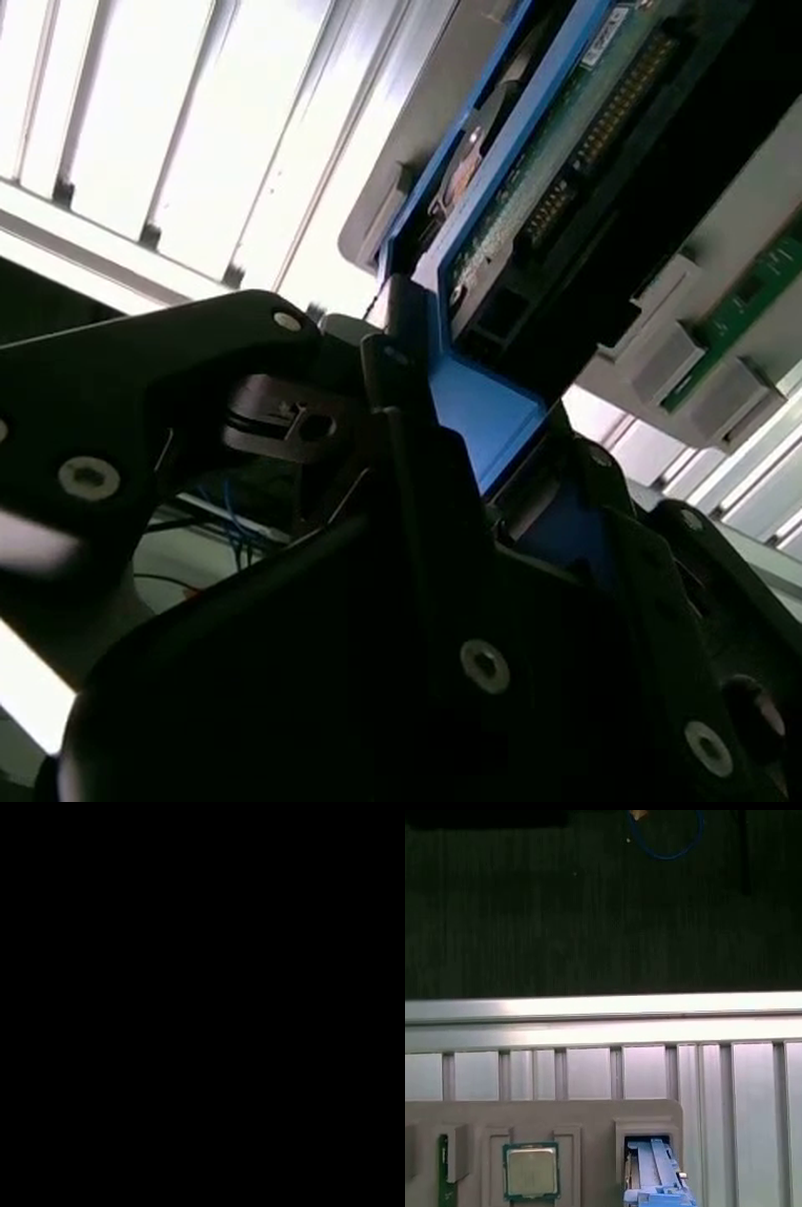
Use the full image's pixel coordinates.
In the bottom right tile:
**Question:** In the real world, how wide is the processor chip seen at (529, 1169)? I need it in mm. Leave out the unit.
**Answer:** 36

